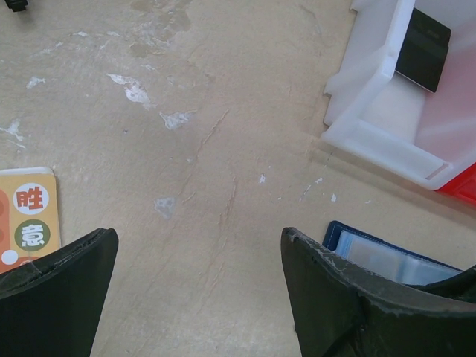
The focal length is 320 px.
Input: How far forward until the jaws are level with the white bin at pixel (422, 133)?
(A) 33.0 cm (B) 15.9 cm
Output: (B)
Input: Does the white bin appear on the left or right relative to the tool tip?
(A) right (B) left
Output: (A)
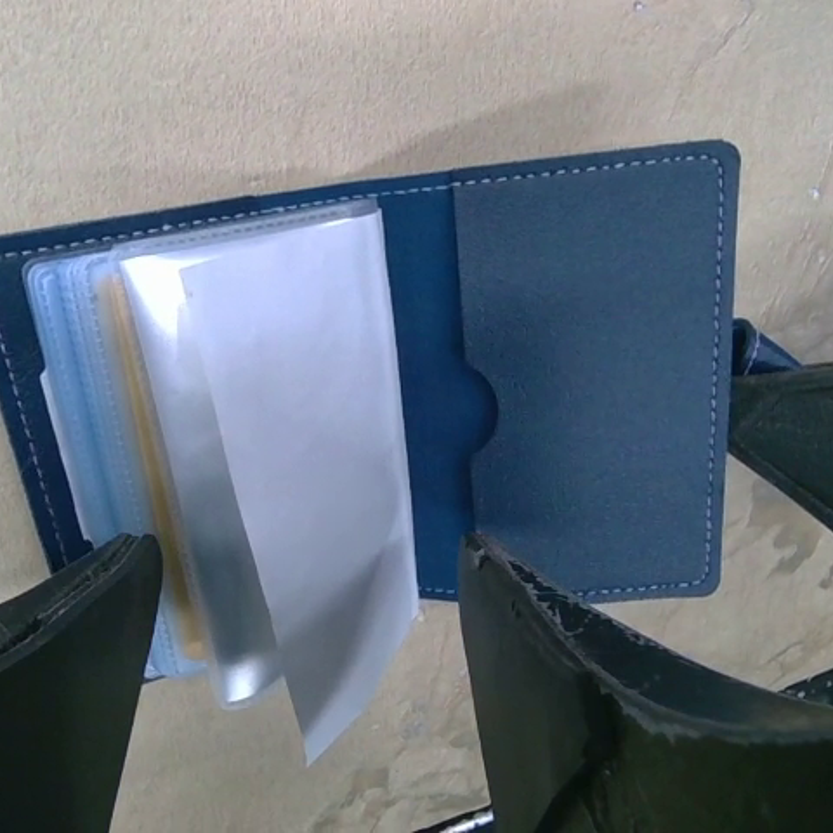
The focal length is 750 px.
Input: How far forward until the jaws are level with the card holder at pixel (561, 255)?
(A) 8.9 cm (B) 17.0 cm (C) 4.7 cm (D) 32.4 cm
Output: (C)
Input: Does the card holder at pixel (561, 255) appear on the left or right relative to the tool tip?
(A) left (B) right
Output: (B)
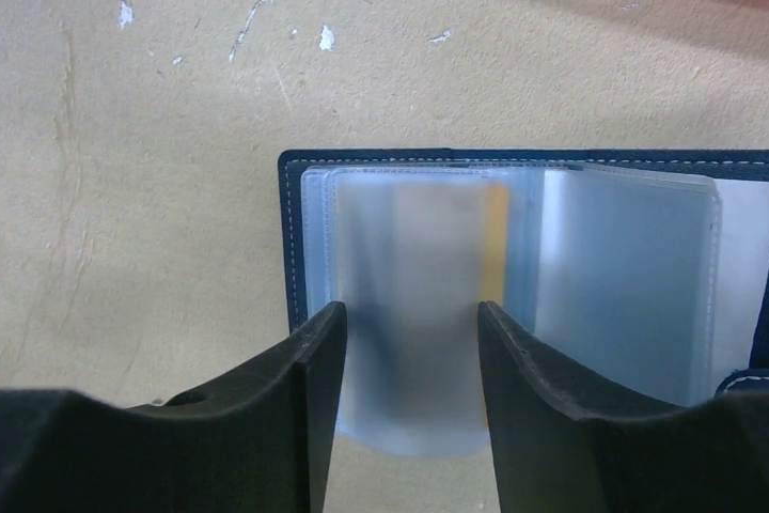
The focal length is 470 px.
Input: Does the wallet appear on the left or right relative to the tool tip?
(A) right (B) left
Output: (A)
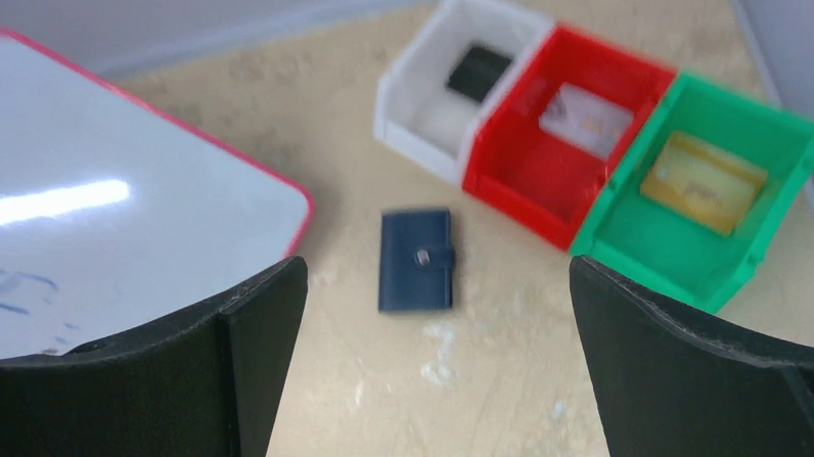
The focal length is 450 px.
Input: Does the white bin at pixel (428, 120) appear on the left or right relative to the tool tip?
(A) left (B) right
Output: (A)
